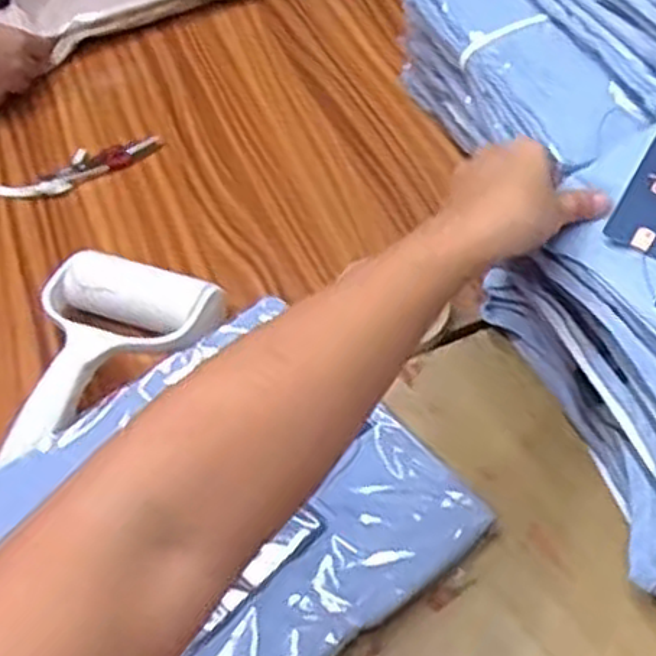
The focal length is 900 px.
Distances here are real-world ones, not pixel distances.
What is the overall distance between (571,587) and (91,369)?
312 millimetres

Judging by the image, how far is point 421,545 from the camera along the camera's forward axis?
49.2 centimetres

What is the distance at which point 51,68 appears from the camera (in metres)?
0.840

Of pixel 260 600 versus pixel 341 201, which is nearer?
pixel 260 600

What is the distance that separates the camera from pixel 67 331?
58.9 centimetres

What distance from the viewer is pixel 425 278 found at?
38.8cm

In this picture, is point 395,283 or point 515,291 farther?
point 515,291

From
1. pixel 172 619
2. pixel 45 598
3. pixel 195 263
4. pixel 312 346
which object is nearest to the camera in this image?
pixel 45 598

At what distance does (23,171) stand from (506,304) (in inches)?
17.23

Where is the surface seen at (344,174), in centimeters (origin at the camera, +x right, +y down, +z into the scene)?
(1.5, -12.5, 71.9)

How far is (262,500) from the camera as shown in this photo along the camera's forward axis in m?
0.343

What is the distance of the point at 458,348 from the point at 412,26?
0.274m

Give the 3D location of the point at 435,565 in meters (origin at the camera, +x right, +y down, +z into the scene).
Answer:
(0.059, 0.124, 0.489)

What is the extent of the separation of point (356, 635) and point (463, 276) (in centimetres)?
19.8

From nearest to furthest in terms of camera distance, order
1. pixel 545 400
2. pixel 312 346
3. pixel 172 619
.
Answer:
pixel 172 619 → pixel 312 346 → pixel 545 400

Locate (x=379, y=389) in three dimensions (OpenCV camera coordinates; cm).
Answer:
(2.3, 2.5, 38.9)

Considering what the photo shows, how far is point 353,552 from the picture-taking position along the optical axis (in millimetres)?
490

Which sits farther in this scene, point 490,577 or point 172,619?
point 490,577

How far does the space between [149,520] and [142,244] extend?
0.421m

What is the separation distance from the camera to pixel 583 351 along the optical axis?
501 mm

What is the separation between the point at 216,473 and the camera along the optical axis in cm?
33.0

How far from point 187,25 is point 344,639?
62.7 cm

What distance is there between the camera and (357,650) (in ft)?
1.582
